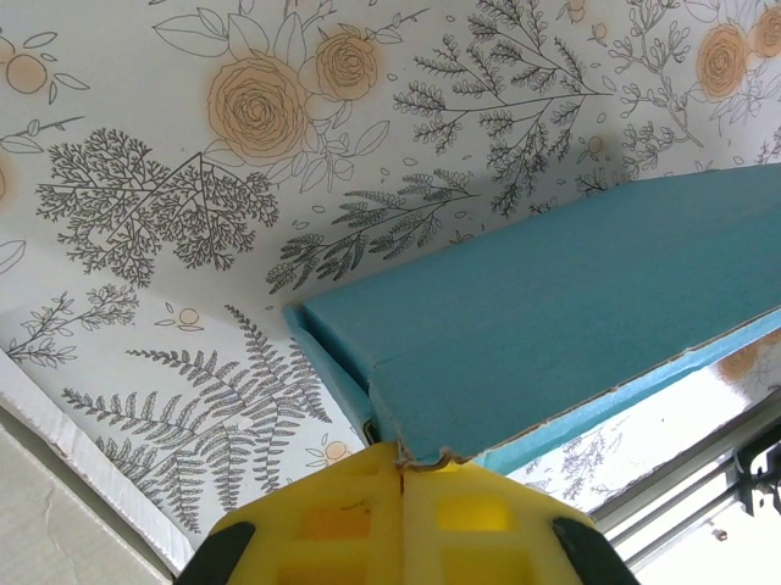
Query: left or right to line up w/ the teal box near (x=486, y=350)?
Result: Relative to my fingers, the teal box near (x=486, y=350) is on my right.
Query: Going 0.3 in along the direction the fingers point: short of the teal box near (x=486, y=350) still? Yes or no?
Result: Yes
